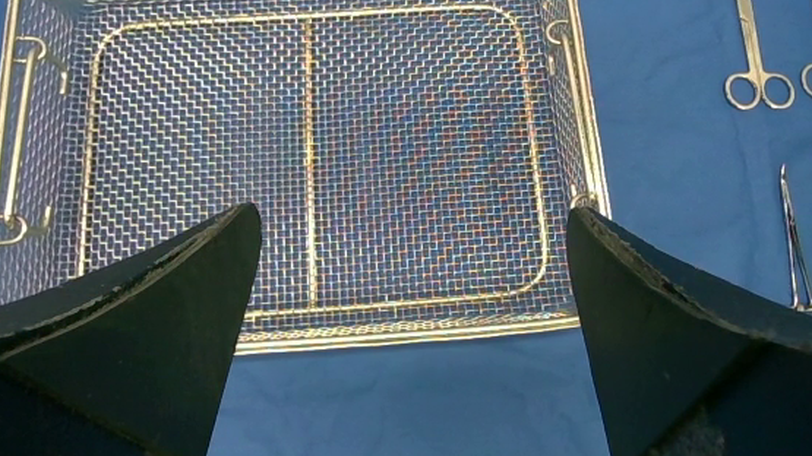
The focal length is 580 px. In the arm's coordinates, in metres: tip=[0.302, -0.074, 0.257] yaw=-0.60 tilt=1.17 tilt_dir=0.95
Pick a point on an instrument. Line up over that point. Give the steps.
Instrument: pixel (757, 78)
Where the gripper would land: (414, 278)
Error right in the image ≈ 0.249 m
Error up in the image ≈ 0.148 m
Image right, in the arm's axes = (cos(yaw), sin(yaw)) = (cos(-0.60), sin(-0.60)) = (0.825, -0.565)
Image up, in the arm's axes = (-sin(yaw), cos(yaw)) = (0.565, 0.825)
Move = error right · image right + error up · image up = 0.249 · (0.825, -0.565) + 0.148 · (0.565, 0.825) = (0.289, -0.019) m
Target = tip + move = (0.302, -0.074) + (0.289, -0.019) = (0.591, -0.093) m
Length of the move = √(0.289² + (-0.019)²) = 0.290 m
Already lined up (within 0.02 m)? 0.290 ≥ 0.02, so no
